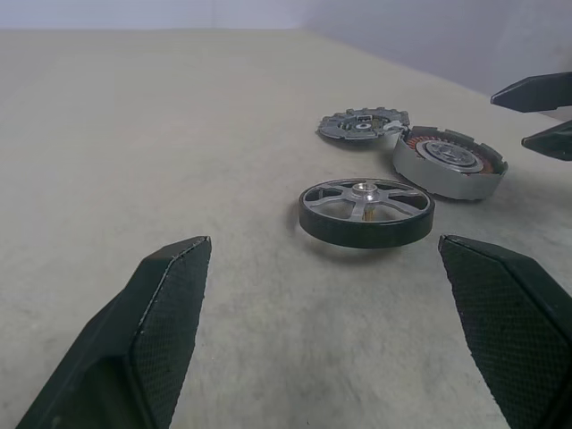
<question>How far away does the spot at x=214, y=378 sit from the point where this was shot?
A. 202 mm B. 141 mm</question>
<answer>B.</answer>
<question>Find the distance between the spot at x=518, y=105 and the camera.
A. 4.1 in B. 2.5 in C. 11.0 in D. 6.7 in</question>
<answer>C.</answer>
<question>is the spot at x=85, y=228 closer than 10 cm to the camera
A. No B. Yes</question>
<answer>A.</answer>
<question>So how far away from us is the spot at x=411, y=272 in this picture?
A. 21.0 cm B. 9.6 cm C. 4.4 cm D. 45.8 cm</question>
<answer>A.</answer>
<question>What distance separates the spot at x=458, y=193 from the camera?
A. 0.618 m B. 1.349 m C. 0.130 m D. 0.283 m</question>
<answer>D.</answer>
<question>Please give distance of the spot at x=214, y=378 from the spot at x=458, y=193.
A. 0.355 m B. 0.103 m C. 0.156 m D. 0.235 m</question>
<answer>D.</answer>
